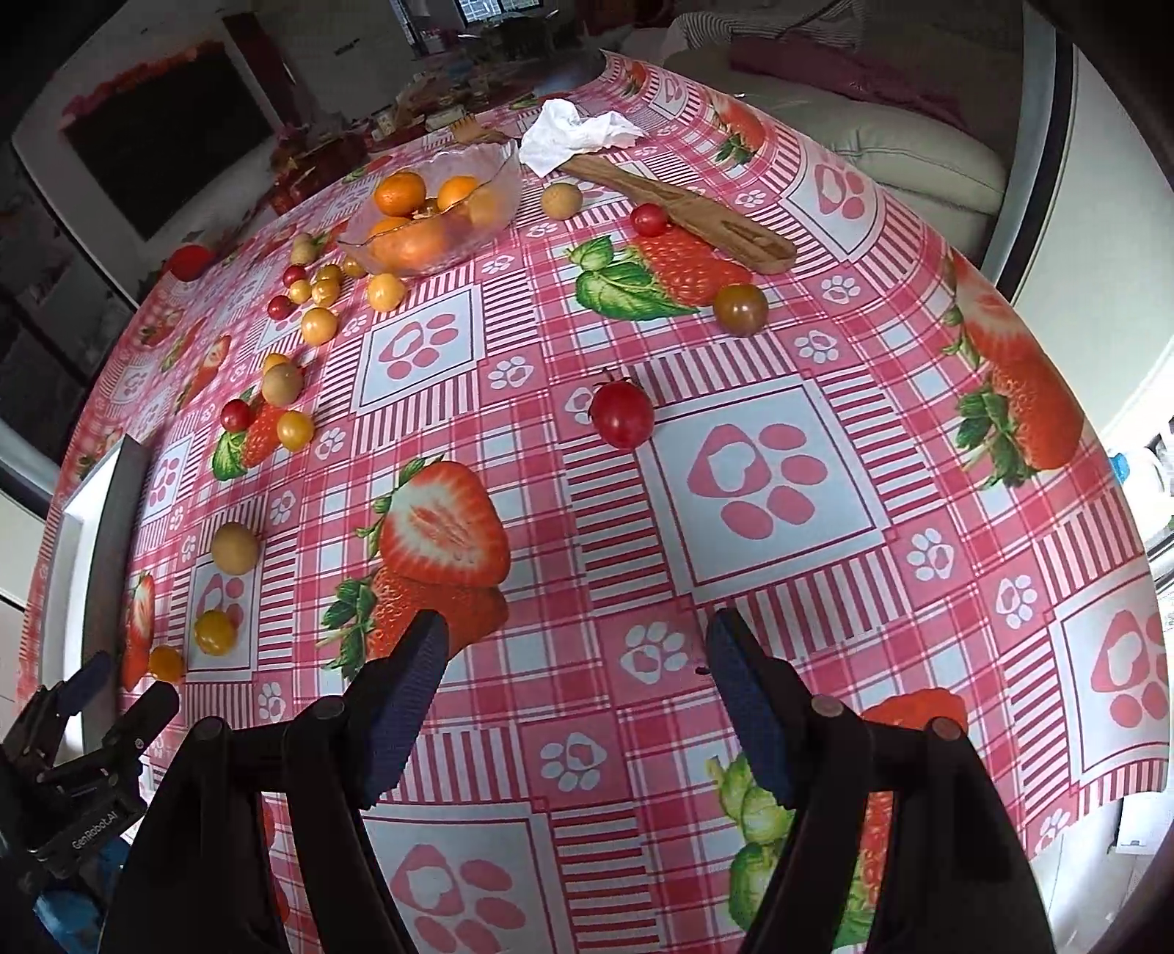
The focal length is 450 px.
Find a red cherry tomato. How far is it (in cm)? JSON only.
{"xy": [621, 409], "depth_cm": 14.6}
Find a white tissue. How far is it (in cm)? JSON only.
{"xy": [560, 133], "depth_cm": 26.0}
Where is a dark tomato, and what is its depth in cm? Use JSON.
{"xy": [739, 306], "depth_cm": 15.5}
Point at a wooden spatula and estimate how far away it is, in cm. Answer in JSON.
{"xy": [727, 230], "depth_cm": 19.0}
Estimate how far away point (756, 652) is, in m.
0.09
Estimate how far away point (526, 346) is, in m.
0.19
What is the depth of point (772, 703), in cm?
7.4
